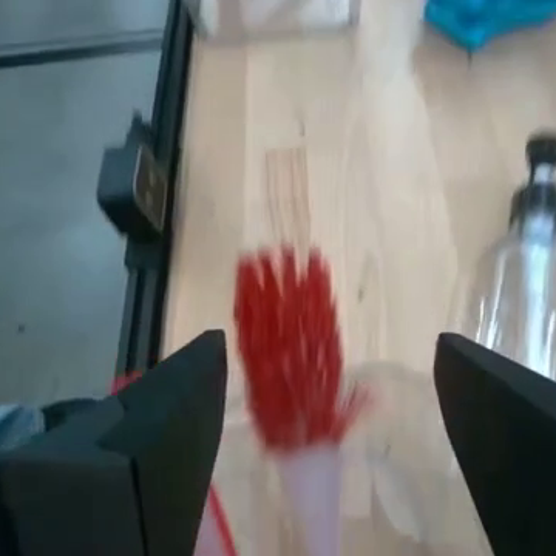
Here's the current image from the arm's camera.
1. Need the left-right offset of the red brush located at <289, 348> wrt the fingertips. A rough figure will do. Reply in plain English.
Looks like 10 mm left.
2. Distance from the jaw tips to the red brush located at <289, 348> along the approach axis? A rough figure will do. Reply in plain English.
Still 30 mm.
